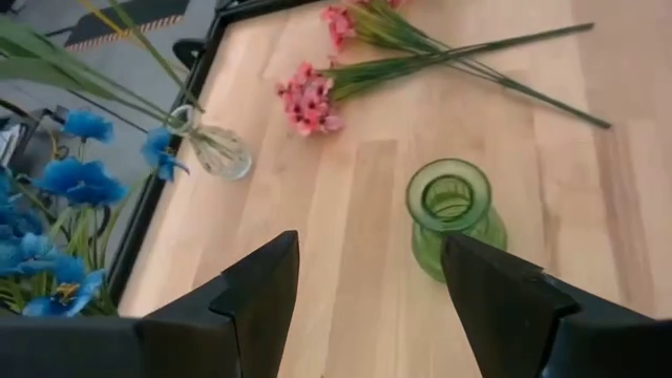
lateral offset of the green vase from the gripper fingers?
Answer:
0.058 metres to the right
If the gripper moves 0.04 metres in the direction it points, is it still short of the green vase, or not? True or false?
Answer:
true
